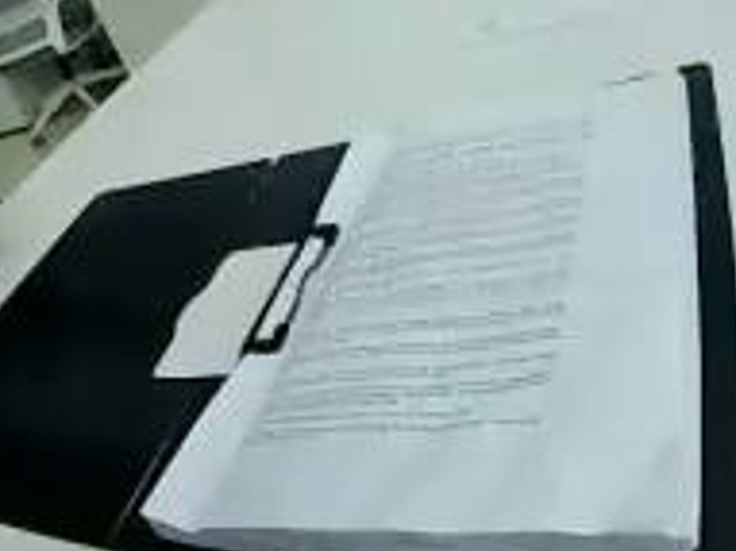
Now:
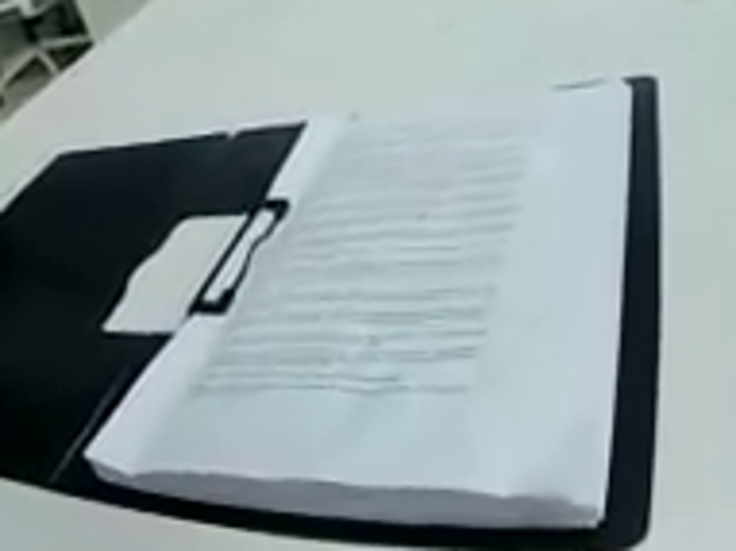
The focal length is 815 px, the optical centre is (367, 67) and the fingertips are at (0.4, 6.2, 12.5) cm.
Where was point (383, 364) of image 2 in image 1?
[451, 396]
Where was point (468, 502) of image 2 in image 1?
[552, 542]
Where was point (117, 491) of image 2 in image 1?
[178, 549]
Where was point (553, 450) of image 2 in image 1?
[640, 478]
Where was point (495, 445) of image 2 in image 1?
[576, 477]
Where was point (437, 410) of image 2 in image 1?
[511, 443]
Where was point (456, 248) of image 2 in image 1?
[518, 264]
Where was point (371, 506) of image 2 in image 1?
out of view
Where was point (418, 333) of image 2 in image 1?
[485, 360]
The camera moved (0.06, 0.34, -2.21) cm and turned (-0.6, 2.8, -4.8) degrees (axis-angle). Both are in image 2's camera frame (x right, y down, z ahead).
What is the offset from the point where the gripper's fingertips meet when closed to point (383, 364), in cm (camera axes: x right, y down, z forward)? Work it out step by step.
In image 1: (451, 396)
Lens distortion: too large to triangulate
Depth by eye ≈ 32.2 cm
Right of the camera ≈ 0.6 cm
Down from the camera ≈ 12.3 cm
Offset = (right, down, depth) - fingertips = (0.6, 12.3, 32.2) - (0.4, 6.2, 12.5) = (0.2, 6.1, 19.7) cm
Between the fingers? no
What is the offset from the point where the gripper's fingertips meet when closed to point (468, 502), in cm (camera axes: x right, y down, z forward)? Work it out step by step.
In image 1: (552, 542)
Lens distortion: too large to triangulate
Depth by eye ≈ 24.7 cm
Right of the camera ≈ 3.4 cm
Down from the camera ≈ 14.8 cm
Offset = (right, down, depth) - fingertips = (3.4, 14.8, 24.7) - (0.4, 6.2, 12.5) = (3.0, 8.6, 12.2) cm
Between the fingers? no
